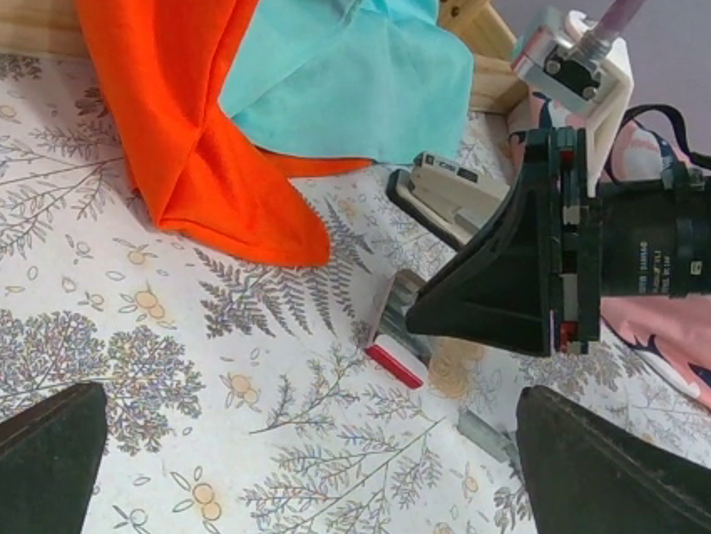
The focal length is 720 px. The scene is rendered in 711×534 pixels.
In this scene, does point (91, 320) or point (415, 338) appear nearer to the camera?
point (91, 320)

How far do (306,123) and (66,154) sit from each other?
0.165m

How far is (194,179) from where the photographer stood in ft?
1.197

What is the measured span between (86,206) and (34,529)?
0.850 feet

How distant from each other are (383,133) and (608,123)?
0.217 meters

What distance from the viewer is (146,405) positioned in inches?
11.87

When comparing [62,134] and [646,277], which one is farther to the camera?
[62,134]

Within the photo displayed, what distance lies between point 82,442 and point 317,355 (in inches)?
9.99

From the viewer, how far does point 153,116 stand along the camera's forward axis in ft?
1.097

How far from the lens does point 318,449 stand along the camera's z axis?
34.7 cm

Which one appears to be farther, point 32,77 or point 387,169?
point 387,169

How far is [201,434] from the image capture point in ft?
1.018

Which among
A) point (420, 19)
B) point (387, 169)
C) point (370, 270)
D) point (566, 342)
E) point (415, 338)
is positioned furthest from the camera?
point (420, 19)

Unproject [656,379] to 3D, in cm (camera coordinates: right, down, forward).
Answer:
(25.8, 9.7, 62.5)

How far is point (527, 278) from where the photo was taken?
0.363 m

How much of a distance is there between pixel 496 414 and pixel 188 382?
0.706ft

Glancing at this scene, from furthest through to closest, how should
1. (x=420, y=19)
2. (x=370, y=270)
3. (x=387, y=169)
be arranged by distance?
(x=420, y=19), (x=387, y=169), (x=370, y=270)

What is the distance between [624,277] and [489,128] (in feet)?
1.289

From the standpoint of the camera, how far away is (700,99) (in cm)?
74.4

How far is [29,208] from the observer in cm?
32.3

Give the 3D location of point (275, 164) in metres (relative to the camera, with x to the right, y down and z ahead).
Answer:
(-0.051, -0.063, 0.453)

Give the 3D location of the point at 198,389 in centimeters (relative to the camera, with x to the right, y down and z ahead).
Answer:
(-7.2, 5.6, 32.4)

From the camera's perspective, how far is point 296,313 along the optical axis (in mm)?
393
